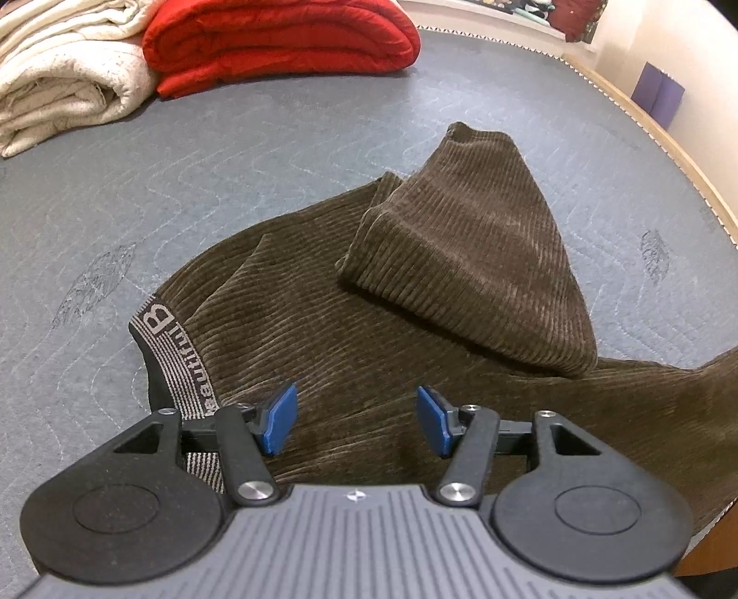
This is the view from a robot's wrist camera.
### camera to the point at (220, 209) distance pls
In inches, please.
15in.

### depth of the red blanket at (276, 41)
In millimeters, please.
535mm.

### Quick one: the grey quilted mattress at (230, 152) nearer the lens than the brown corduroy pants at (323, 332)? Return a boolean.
False

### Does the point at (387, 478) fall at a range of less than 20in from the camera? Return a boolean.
True

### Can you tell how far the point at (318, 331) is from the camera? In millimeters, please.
279mm.

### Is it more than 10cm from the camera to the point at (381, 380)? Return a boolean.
True

